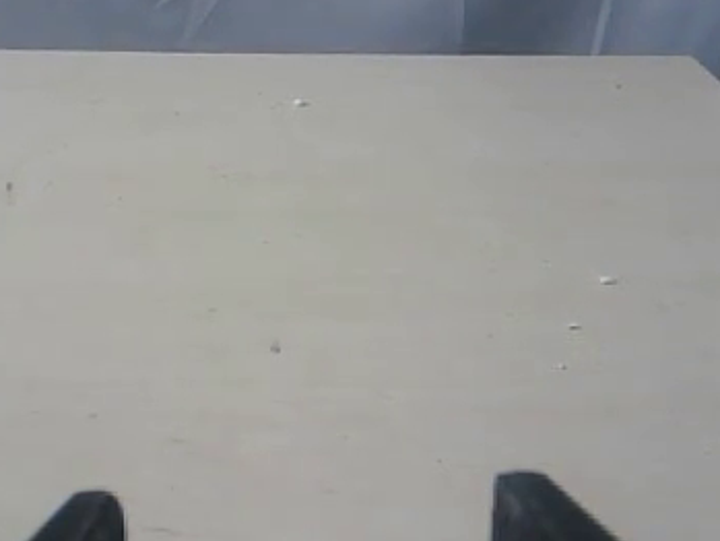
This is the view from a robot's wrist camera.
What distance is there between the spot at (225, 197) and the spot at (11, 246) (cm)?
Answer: I'd say 9.8 cm.
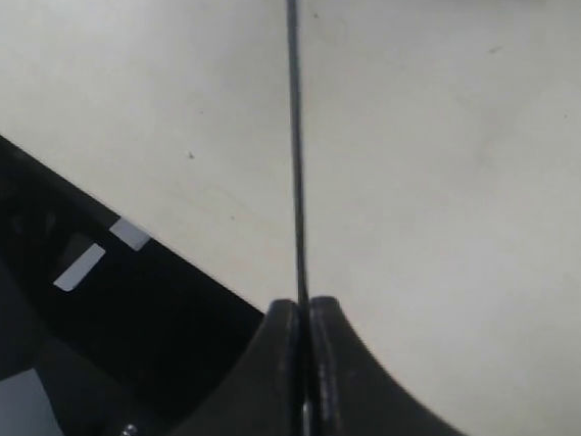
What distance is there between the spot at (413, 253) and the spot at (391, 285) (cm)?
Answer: I'd say 1.9 cm.
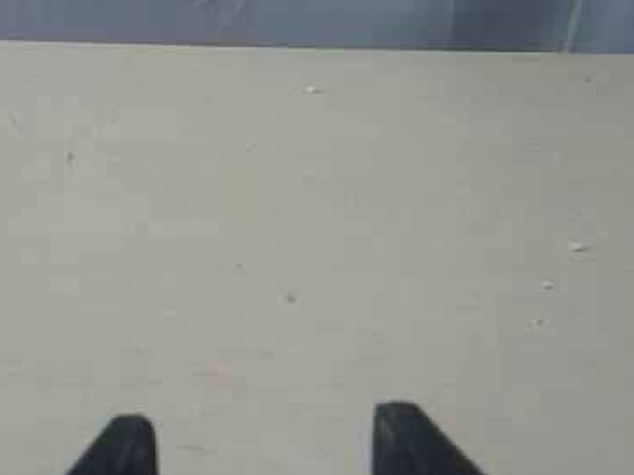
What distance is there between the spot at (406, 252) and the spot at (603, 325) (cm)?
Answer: I'd say 9.1 cm.
